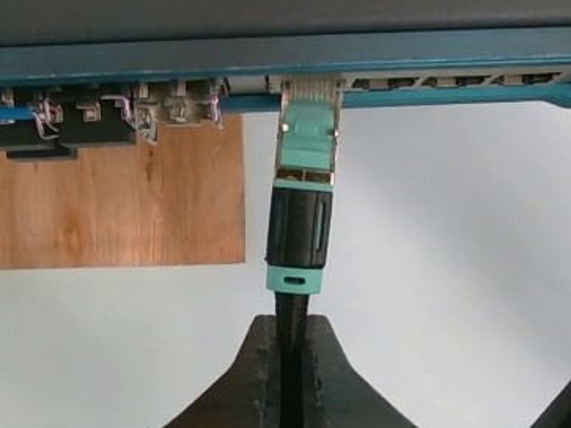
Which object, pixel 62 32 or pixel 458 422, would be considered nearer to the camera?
pixel 62 32

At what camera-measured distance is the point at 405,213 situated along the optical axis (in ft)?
1.345

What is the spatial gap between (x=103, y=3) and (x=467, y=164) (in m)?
0.352

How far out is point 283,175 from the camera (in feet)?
0.386

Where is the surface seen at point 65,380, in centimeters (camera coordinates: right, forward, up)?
(-14.2, 39.2, -10.7)

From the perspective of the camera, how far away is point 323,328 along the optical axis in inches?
5.10

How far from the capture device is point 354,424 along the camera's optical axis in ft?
0.261

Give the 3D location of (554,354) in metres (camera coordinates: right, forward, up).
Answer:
(0.185, 0.410, -0.096)

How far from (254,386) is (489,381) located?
354mm

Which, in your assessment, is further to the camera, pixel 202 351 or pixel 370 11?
pixel 202 351

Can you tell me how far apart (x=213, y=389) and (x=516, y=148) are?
0.369 metres

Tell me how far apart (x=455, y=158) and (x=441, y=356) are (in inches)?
5.26

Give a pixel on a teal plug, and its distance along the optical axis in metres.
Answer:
[304, 178], 0.116 metres

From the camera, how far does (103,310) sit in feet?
1.300

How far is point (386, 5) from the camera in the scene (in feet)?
0.313

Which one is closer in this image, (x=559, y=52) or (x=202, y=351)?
(x=559, y=52)

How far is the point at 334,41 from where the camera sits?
9.7 centimetres

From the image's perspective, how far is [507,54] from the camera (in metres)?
0.097
